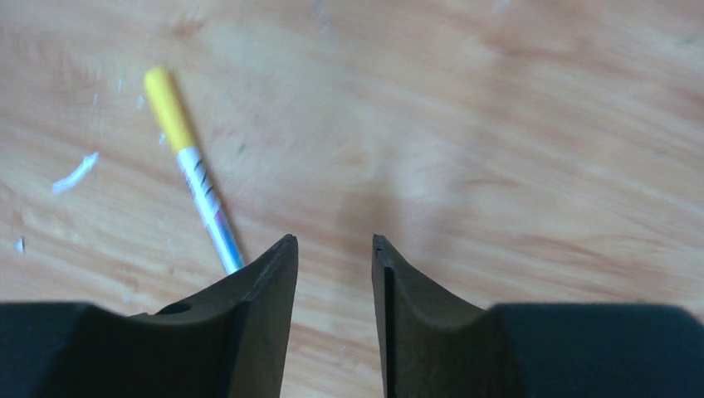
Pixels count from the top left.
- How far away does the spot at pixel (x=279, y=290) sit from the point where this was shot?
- 10.1 centimetres.
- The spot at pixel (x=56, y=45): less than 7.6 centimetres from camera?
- No.
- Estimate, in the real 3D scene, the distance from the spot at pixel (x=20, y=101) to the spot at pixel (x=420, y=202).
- 22.2 centimetres.
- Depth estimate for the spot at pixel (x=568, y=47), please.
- 17.5 centimetres.
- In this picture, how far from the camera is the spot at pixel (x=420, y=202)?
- 19.1 centimetres.
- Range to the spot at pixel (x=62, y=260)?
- 20.5 centimetres.
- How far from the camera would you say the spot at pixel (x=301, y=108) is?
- 18.5 centimetres.
